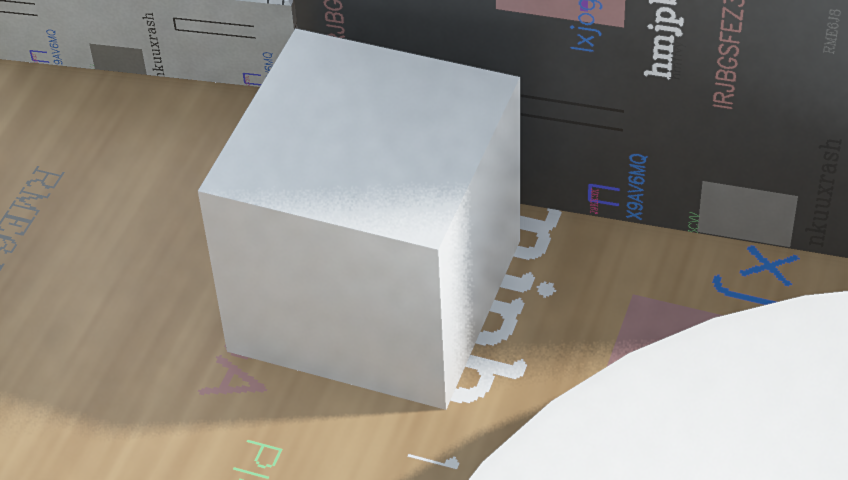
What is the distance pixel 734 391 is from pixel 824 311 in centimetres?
2.6

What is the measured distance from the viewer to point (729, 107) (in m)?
0.397

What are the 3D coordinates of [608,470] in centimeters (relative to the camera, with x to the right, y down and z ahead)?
(3.6, 4.4, 36.5)

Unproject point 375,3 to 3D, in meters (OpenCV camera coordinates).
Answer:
(-0.010, -0.050, 0.402)

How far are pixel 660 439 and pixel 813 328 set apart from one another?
0.132 ft

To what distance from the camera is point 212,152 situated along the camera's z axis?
452mm

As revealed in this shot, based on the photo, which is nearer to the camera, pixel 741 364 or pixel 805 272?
pixel 741 364

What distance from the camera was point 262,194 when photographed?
372 mm

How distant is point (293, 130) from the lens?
384 millimetres

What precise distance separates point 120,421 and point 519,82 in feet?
0.360

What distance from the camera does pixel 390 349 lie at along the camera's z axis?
389mm

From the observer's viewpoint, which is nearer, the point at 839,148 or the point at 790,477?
the point at 790,477

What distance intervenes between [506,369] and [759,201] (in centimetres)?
6.7

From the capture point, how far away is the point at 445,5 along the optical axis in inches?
15.63

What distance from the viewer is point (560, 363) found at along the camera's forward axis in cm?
40.5

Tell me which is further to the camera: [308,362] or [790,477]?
[308,362]

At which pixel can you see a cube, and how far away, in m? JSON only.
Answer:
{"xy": [366, 215], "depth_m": 0.367}

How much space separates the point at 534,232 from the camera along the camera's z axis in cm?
43.1
